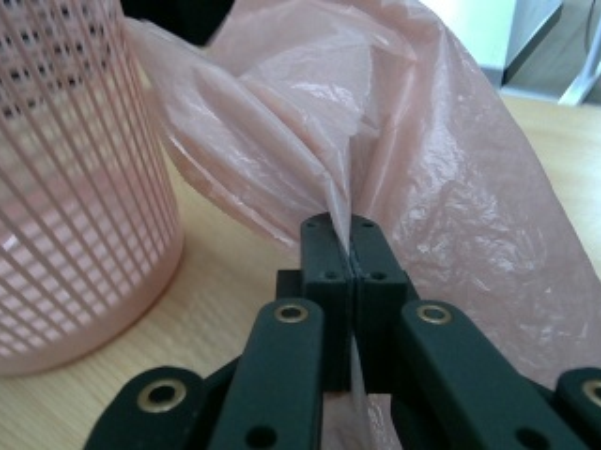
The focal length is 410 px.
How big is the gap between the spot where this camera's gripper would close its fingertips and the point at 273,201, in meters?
0.031

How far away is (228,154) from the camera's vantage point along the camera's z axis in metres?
0.133

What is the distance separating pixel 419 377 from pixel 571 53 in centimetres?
216.0

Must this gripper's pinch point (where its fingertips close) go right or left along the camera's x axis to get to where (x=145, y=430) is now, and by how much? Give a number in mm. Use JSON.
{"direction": "left", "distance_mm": 28}

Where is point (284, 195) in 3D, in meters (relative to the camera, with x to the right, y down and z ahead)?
(-0.005, -0.009, 0.132)

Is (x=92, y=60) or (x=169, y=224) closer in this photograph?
(x=92, y=60)

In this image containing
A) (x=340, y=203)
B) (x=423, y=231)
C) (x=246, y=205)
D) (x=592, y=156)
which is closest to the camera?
(x=340, y=203)

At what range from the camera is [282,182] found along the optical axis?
0.132 m

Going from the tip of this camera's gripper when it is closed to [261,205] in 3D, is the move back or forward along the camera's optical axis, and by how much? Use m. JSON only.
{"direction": "forward", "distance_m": 0.024}

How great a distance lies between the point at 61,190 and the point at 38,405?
0.460 ft

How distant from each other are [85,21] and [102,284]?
141 millimetres

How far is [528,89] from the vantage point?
1585 mm

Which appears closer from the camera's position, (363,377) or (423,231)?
(363,377)

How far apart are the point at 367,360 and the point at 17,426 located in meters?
0.253

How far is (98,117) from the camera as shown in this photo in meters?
0.203

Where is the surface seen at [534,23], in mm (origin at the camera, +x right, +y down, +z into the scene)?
(984, -850, 1702)

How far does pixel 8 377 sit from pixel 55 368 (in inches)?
1.21

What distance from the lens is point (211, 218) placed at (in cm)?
34.7

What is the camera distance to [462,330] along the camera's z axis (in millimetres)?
67

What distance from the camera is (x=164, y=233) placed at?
11.10 inches

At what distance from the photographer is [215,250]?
31.8 centimetres

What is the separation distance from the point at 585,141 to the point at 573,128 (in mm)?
22

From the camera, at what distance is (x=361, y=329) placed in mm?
81

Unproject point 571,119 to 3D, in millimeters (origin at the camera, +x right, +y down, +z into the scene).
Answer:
(250, -98, 373)

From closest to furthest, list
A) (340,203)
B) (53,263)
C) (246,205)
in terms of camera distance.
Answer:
(340,203)
(246,205)
(53,263)

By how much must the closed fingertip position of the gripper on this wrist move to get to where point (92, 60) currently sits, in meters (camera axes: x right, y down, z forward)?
(-0.107, -0.084, 0.079)
